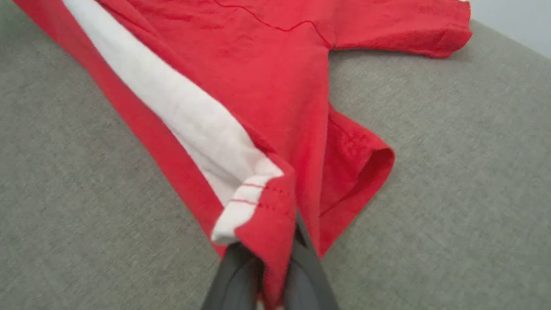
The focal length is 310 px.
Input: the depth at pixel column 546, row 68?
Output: About 11.0 in
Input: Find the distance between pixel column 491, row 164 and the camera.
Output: About 7.8 in
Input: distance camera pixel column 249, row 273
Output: About 2.8 in
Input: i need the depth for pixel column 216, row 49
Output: About 8.7 in
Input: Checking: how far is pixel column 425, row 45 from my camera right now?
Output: About 9.9 in
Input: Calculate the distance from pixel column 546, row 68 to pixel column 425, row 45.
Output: About 5.2 in
